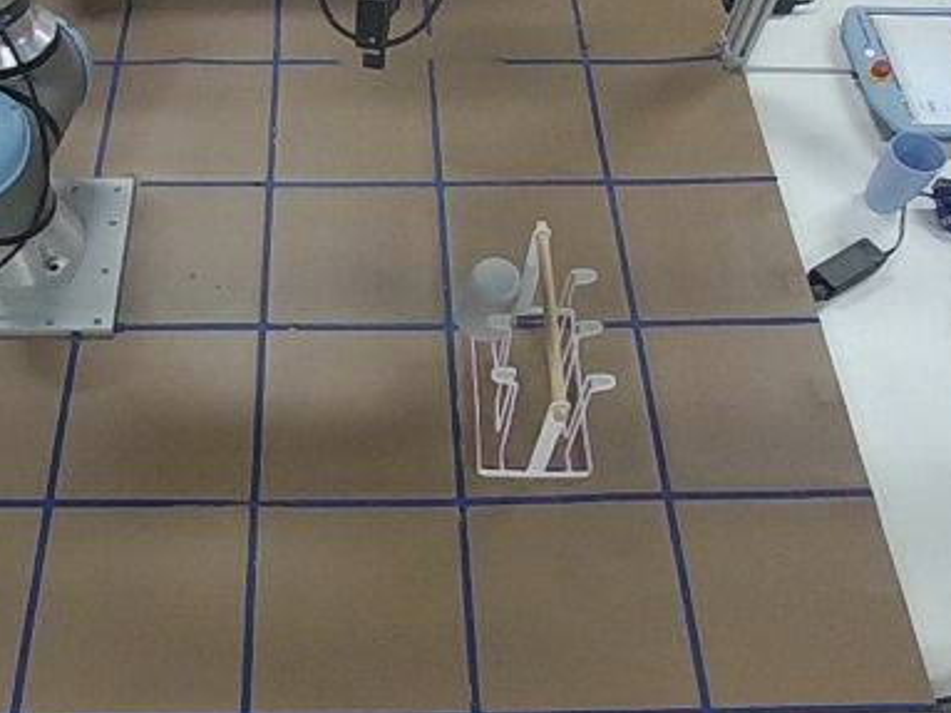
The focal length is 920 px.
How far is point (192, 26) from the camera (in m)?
1.460
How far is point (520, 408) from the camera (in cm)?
111.8
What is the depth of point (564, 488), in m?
1.068
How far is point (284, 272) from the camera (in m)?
1.223
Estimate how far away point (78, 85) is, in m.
1.141
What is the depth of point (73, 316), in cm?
117.6
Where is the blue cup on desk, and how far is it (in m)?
(910, 160), 1.301 m
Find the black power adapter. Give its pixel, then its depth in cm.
(838, 272), 127.7 cm
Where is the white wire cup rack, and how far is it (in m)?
(530, 393), 1.127 m
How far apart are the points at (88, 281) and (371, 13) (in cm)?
54.1
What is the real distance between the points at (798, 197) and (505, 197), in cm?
46.7
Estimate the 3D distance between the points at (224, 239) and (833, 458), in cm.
81.2
